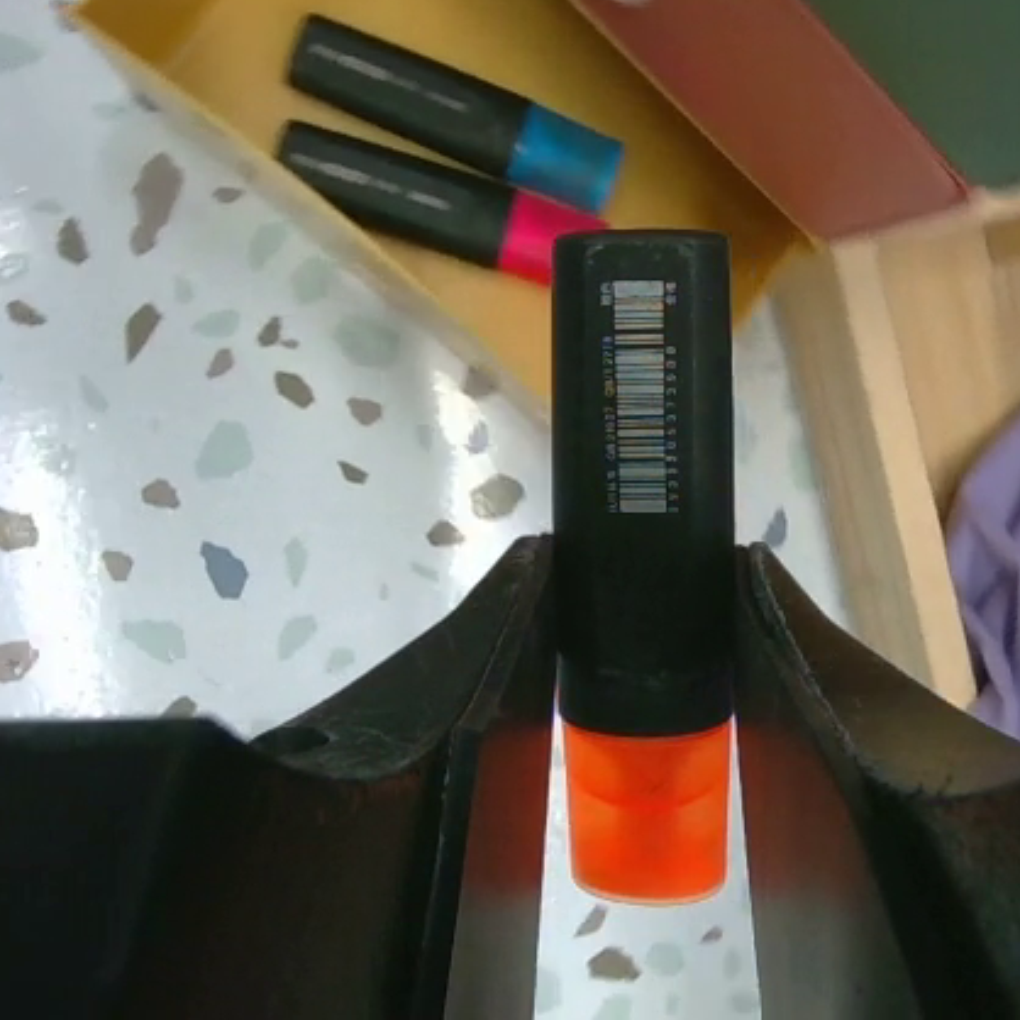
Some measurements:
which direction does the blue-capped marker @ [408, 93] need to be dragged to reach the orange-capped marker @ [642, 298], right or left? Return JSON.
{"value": "right"}
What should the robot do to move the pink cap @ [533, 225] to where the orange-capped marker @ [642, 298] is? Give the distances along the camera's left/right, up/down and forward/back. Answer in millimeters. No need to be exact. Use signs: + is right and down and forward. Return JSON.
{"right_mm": 37, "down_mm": 52, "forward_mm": -181}
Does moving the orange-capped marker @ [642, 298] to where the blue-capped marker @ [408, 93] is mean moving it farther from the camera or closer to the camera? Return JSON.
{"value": "farther"}
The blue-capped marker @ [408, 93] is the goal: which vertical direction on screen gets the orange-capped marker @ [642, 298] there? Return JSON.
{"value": "up"}
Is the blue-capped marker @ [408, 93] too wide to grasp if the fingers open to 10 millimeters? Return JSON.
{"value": true}
